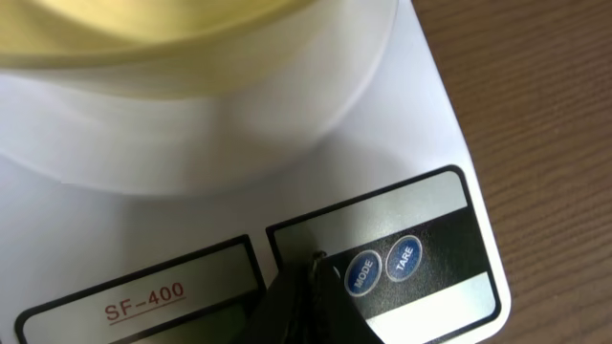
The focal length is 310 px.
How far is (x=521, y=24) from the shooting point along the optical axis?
0.456ft

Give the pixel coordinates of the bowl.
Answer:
[143, 38]

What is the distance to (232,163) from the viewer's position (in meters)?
0.09

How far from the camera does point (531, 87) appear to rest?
0.14 metres

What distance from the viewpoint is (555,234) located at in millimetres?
128

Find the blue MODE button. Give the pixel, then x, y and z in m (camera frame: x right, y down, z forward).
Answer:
(363, 273), at (0.018, 0.033, 0.099)

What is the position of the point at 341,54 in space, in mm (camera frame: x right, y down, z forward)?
(10, -36, 96)

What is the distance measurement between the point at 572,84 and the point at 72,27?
19.0cm

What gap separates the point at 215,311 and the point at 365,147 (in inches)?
2.70

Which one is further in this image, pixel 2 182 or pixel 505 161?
pixel 505 161

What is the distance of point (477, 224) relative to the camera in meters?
0.10

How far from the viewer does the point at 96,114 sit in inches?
3.30

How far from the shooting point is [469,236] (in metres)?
0.10

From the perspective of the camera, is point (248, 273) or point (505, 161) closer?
point (248, 273)

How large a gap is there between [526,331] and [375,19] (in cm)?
13.1

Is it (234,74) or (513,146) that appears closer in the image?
(234,74)

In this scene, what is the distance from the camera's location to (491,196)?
0.13 meters

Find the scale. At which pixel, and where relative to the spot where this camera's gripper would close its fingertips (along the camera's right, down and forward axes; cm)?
[426,105], offset (4.1, -5.6, 1.0)

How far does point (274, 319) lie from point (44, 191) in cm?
7.8

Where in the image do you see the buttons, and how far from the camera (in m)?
(404, 258), 0.101 m

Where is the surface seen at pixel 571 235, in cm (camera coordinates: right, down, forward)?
(11.0, 2.7, 12.9)
